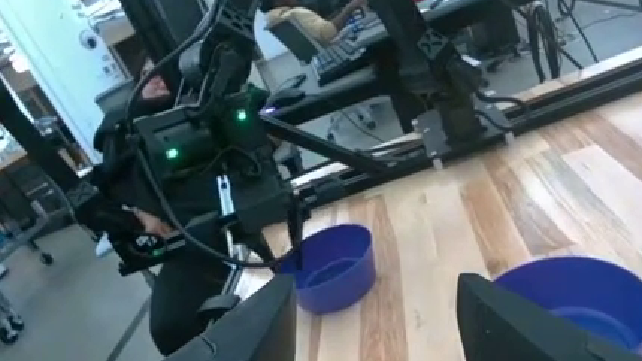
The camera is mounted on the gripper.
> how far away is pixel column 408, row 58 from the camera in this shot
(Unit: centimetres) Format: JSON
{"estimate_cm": 67.5}
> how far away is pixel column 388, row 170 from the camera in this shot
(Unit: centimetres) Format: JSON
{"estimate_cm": 73.9}
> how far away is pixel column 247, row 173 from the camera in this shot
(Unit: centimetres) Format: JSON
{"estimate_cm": 50.5}
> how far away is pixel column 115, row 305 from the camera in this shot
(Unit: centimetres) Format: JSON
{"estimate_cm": 284.5}
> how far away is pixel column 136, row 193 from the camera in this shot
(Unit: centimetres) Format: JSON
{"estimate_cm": 79.8}
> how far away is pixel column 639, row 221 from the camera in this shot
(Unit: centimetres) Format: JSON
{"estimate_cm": 43.0}
